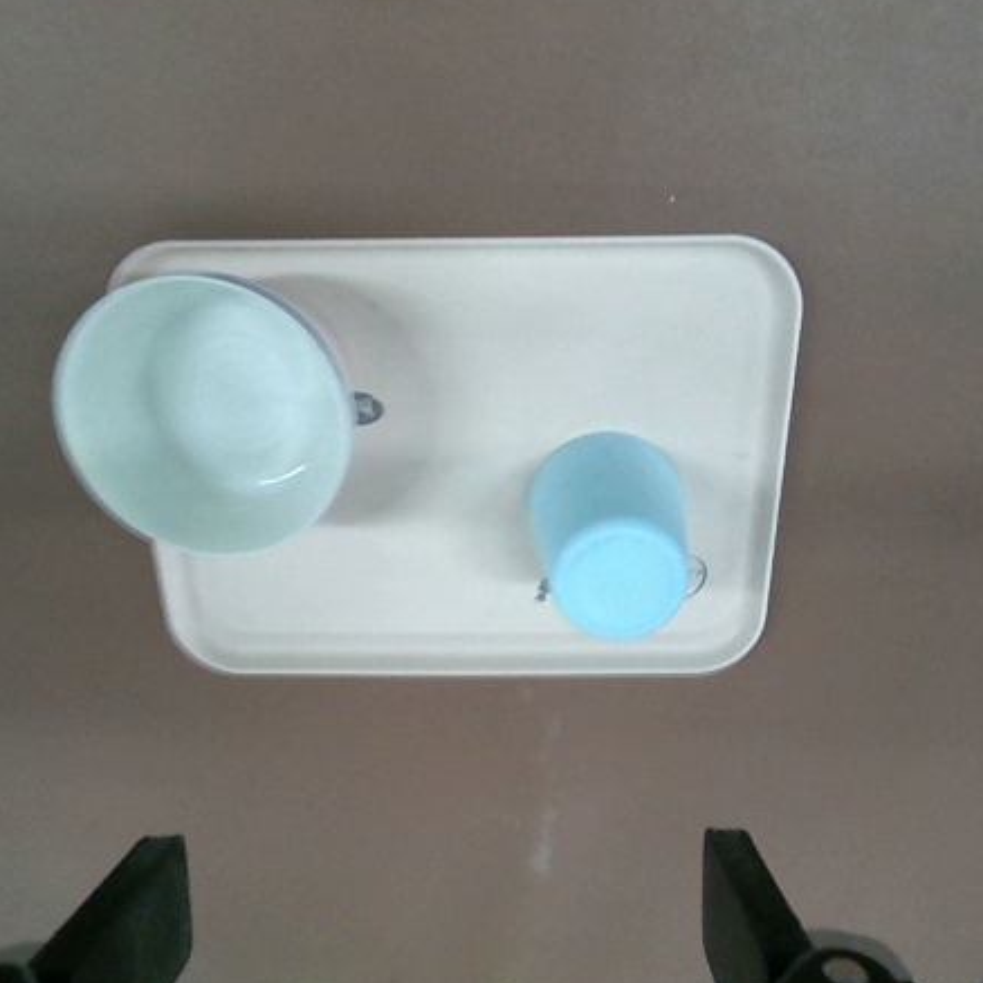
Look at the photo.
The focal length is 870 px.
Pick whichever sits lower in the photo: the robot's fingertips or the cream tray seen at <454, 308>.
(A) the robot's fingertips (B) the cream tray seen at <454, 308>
(A)
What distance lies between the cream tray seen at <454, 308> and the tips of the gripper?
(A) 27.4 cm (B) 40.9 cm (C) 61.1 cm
(A)
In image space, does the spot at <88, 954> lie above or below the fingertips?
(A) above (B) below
(B)
